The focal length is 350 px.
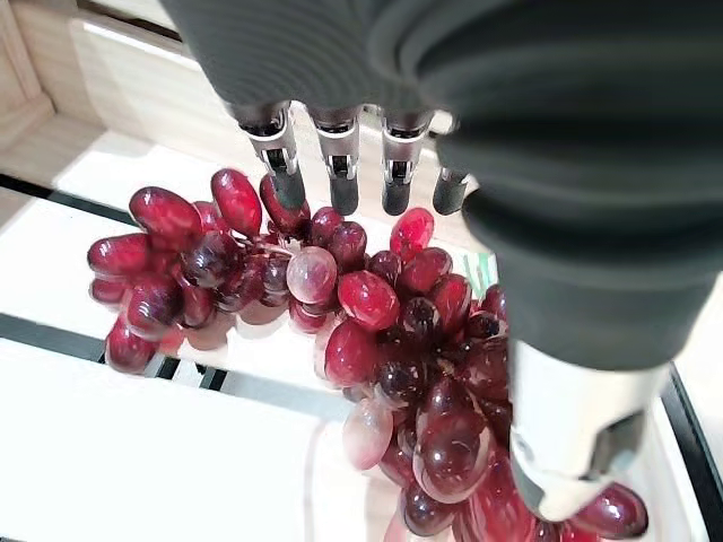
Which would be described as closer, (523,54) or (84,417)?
(523,54)

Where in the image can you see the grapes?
(373, 305)

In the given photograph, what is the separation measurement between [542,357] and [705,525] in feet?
0.38

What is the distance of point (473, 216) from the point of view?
6.0 centimetres

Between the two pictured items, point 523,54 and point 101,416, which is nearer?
point 523,54

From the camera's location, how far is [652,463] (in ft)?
0.42

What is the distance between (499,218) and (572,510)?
0.07m

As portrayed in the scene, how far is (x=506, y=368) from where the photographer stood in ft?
0.42

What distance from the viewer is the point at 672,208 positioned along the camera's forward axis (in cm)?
4.3

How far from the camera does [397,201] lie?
163mm

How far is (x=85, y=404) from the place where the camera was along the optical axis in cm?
11.8

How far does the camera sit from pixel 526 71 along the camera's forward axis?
44 millimetres

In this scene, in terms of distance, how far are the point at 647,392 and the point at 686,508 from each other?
100mm

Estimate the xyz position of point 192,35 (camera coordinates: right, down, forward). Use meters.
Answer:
(-0.031, -0.045, 0.063)

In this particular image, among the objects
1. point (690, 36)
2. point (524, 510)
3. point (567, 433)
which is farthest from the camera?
point (524, 510)

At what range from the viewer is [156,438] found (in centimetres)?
11.8

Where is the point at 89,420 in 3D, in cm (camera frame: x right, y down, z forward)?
(-9.1, 4.3, 11.6)

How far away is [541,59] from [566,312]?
3.4 cm
